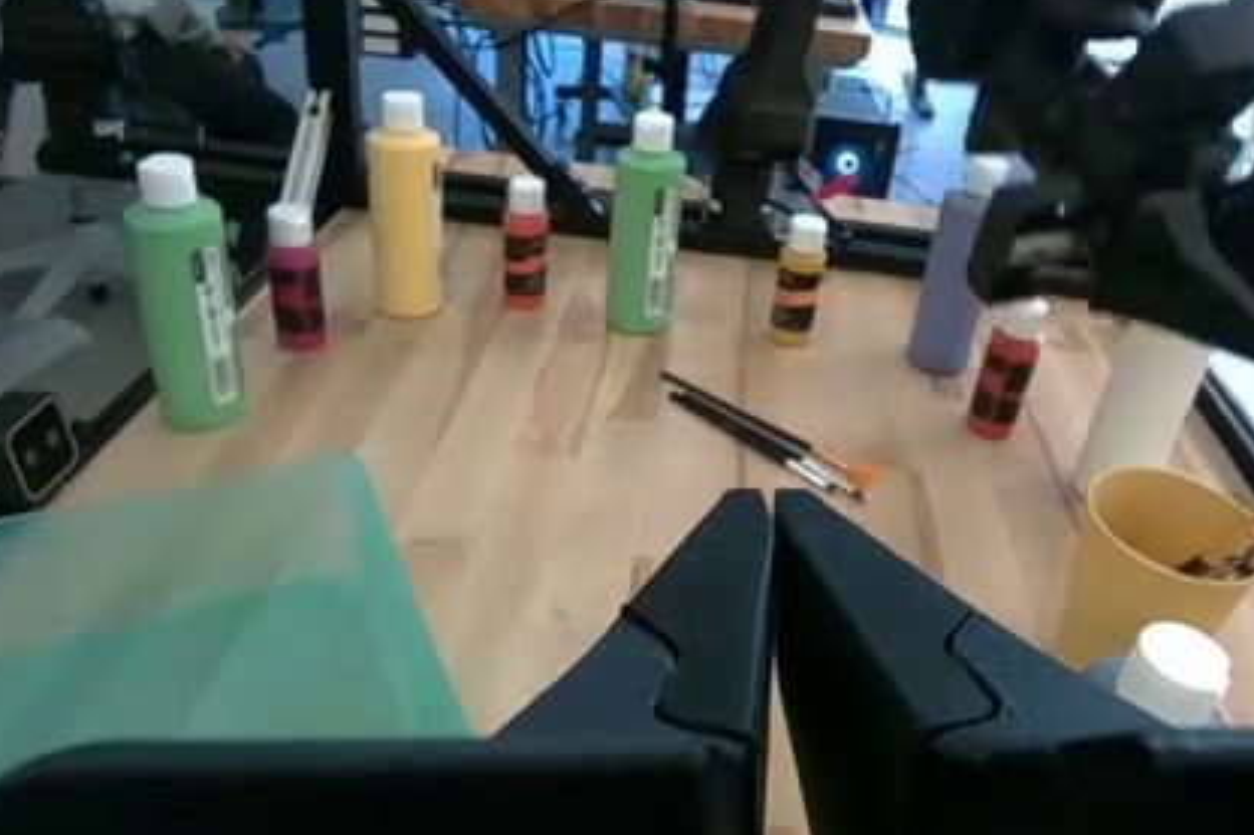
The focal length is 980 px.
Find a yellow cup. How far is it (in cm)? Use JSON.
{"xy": [1162, 516], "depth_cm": 47.7}
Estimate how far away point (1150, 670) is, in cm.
37.3
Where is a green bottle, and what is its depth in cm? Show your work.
Pixel: (176, 227)
Endpoints: (162, 153), (208, 427)
Apparent size = √((208 − 162)² + (427 − 153)²) = 278 px
Real size ≈ 16.3 cm
Depth = focal length × real size / apparent size = 980 × 16.3 / 278 = 57.5 cm
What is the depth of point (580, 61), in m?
2.941
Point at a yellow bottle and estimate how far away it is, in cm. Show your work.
Pixel: (405, 149)
Endpoints: (405, 91), (405, 318)
Apparent size = 318 − 91 = 227 px
Real size ≈ 16.3 cm
Depth = focal length × real size / apparent size = 980 × 16.3 / 227 = 70.4 cm
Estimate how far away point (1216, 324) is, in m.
0.377
